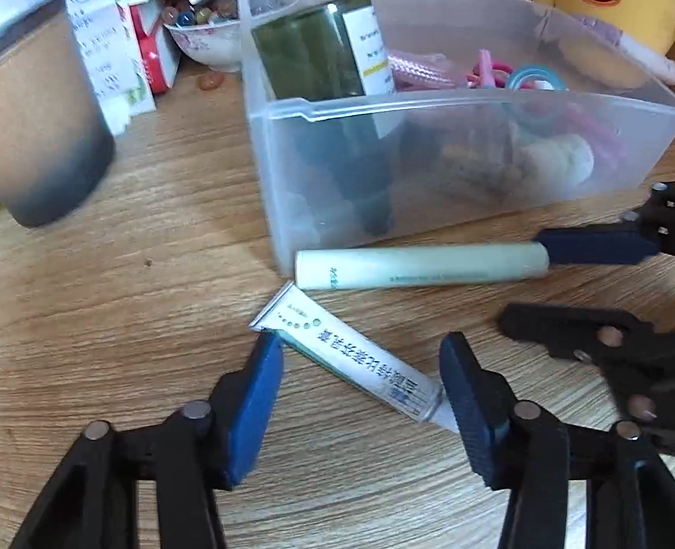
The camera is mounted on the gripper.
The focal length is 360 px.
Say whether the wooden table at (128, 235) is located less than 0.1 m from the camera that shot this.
No.

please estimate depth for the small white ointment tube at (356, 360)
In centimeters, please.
12 cm.

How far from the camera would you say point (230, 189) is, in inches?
7 in.

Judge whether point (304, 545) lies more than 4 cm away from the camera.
Yes.

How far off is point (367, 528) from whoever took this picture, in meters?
0.10 m.

